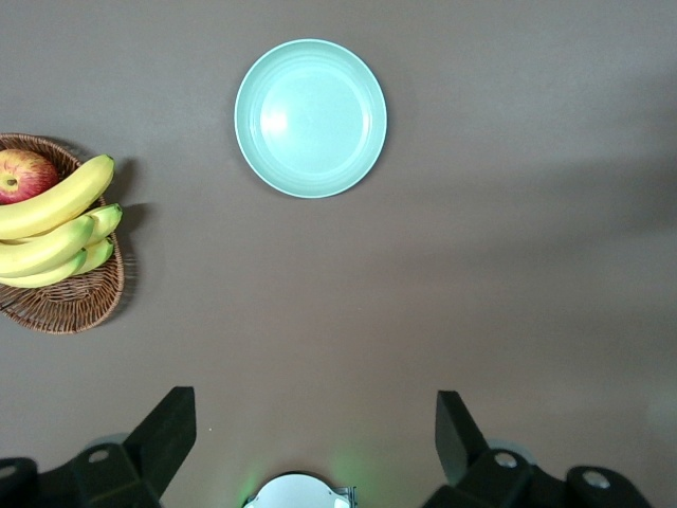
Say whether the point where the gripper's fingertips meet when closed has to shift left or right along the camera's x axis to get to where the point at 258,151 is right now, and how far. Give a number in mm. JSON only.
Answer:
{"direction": "left", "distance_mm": 102}

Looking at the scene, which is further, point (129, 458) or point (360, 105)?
point (360, 105)

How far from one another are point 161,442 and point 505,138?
57.9 cm

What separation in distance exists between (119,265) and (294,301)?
0.253 m

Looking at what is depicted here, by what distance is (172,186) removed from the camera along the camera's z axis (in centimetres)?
57.4

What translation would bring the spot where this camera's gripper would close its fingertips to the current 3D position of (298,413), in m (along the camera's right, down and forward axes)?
(-0.061, 0.194, 0.513)

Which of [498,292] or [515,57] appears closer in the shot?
[515,57]

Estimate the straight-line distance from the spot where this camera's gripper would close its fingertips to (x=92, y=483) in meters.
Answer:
0.086

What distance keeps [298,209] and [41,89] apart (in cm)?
36.9

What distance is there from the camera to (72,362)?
63.7cm

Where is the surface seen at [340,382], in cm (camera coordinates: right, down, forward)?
(-0.3, 20.1, 66.4)

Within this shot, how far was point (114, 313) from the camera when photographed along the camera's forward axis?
0.620m

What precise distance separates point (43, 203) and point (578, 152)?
0.712 m

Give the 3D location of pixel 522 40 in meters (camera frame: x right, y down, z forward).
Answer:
(0.241, -0.291, 0.543)

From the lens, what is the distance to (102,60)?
1.733 ft

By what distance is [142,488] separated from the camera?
8.5 centimetres

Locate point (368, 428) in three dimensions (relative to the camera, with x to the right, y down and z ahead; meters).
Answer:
(0.045, 0.286, 0.690)

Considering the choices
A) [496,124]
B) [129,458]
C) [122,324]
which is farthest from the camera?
[122,324]

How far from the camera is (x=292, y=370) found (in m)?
0.655

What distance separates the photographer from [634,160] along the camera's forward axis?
59.1cm

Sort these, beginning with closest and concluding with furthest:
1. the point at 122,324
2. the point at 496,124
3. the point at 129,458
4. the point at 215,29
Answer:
1. the point at 129,458
2. the point at 215,29
3. the point at 496,124
4. the point at 122,324

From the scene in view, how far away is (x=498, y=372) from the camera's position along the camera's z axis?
671 mm

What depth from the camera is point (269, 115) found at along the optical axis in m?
0.548

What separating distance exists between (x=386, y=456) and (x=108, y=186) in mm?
615

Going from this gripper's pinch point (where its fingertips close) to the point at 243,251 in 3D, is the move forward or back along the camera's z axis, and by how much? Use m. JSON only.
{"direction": "forward", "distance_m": 0.438}

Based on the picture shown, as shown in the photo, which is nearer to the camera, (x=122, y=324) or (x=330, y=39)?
(x=330, y=39)

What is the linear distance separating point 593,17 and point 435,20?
21.3cm
